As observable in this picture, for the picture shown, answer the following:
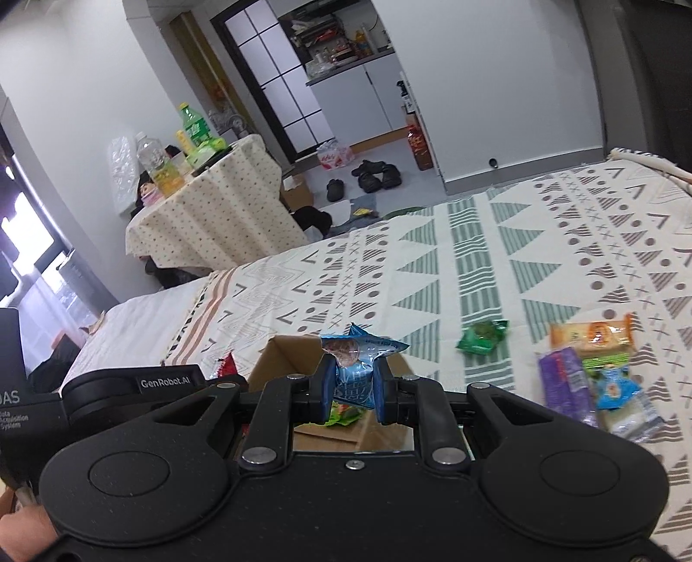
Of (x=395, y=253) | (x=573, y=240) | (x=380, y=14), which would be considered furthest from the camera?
(x=380, y=14)

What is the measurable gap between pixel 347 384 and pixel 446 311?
32.0cm

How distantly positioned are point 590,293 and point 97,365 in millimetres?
1266

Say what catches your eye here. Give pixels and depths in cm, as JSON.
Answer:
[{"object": "purple packet", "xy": [562, 384], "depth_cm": 23.5}, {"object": "cloth-covered table", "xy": [207, 215], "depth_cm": 85.6}, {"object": "blue snack packet", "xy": [356, 368], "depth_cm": 12.5}, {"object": "orange bar", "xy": [593, 333], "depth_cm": 26.7}, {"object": "green packet", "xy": [343, 415], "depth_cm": 32.4}]

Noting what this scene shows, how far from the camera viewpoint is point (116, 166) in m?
1.367

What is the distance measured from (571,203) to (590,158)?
1256 millimetres

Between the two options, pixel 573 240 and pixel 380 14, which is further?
pixel 380 14

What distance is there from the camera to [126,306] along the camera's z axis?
3.345 feet

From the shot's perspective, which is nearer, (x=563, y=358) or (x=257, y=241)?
(x=563, y=358)

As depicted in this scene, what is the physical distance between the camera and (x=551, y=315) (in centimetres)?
33.0

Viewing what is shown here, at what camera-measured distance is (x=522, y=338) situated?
33.0cm

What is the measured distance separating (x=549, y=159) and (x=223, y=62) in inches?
122.28

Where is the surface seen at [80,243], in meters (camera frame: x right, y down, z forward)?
(-1.471, -0.223, 1.253)

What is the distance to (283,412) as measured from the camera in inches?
2.91

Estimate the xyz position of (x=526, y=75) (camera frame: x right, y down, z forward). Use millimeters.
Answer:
(774, -945, 1072)

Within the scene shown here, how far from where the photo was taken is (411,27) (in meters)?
1.055

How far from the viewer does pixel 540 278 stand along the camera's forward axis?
377 millimetres

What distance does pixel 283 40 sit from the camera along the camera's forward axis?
2.385m
